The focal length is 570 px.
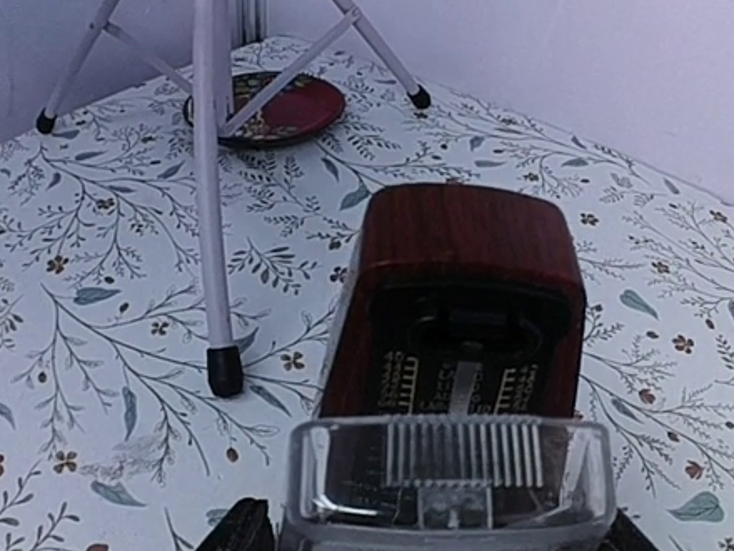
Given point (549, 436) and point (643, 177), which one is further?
point (643, 177)

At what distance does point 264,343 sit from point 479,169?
0.262 meters

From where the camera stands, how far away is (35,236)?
1.285ft

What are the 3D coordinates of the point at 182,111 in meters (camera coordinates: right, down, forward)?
(-0.192, -0.166, 0.550)

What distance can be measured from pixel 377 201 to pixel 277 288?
0.274 m

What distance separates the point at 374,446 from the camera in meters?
0.072

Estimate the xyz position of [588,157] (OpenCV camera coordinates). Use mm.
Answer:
(217, -115, 521)

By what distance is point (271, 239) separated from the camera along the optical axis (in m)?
0.404

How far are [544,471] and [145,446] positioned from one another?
0.828ft

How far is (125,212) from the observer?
1.377 ft

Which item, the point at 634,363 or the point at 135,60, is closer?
the point at 634,363

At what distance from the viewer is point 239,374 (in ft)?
0.968

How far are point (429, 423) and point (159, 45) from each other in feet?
2.384

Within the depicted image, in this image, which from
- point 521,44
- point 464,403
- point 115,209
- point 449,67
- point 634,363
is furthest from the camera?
point 449,67

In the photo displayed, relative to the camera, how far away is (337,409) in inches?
4.09

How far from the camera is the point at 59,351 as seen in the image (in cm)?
31.3

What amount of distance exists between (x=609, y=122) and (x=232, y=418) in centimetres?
45.4

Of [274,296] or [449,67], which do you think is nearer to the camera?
[274,296]

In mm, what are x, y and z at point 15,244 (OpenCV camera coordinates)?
(-272, -19, 383)

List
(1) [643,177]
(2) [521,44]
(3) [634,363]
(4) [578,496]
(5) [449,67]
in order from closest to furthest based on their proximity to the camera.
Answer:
(4) [578,496], (3) [634,363], (1) [643,177], (2) [521,44], (5) [449,67]

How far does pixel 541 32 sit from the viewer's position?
0.520 meters

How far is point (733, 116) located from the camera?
0.434 metres

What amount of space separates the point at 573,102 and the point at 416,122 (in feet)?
0.541
